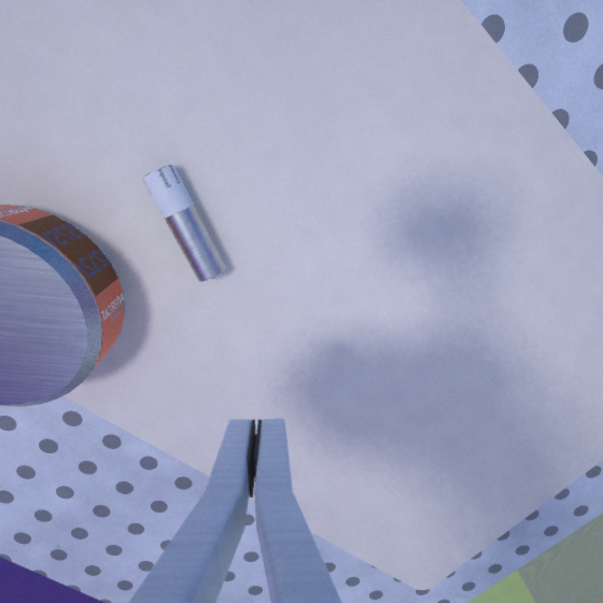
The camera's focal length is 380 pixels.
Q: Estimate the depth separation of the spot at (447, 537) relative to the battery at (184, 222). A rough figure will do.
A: ~0.10 m
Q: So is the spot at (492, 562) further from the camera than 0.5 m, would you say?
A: no
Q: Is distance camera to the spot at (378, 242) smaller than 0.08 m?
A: no
